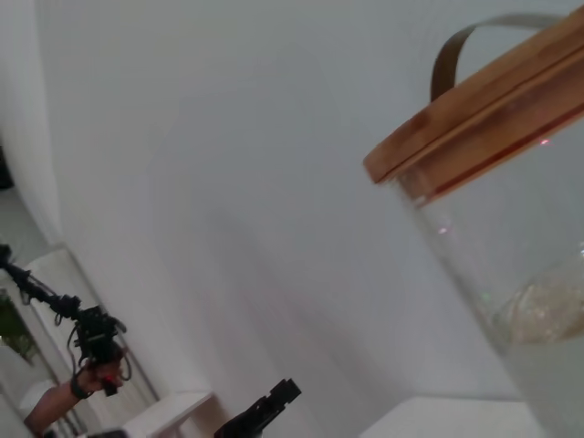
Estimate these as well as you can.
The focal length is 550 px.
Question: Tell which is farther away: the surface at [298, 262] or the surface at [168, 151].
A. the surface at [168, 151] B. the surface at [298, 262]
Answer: A

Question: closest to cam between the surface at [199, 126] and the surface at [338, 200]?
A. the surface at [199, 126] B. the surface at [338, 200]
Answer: B

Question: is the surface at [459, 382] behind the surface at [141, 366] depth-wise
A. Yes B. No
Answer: B

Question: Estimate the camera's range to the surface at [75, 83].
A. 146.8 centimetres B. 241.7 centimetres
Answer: A

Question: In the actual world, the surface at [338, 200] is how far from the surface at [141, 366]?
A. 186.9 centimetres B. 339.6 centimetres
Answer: A

